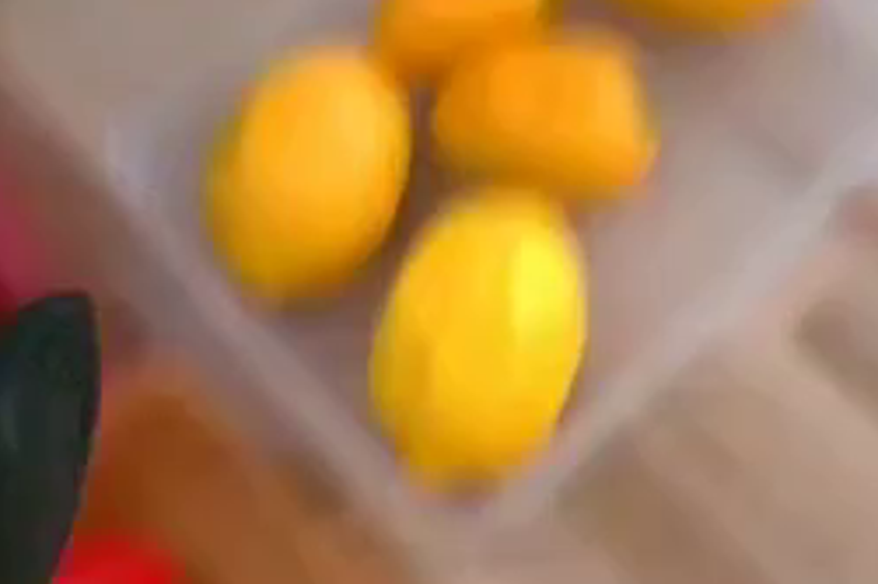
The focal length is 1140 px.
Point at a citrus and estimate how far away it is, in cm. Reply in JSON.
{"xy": [480, 330], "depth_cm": 32.9}
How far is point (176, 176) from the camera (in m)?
0.452
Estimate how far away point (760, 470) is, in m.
0.353
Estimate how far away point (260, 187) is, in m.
0.367
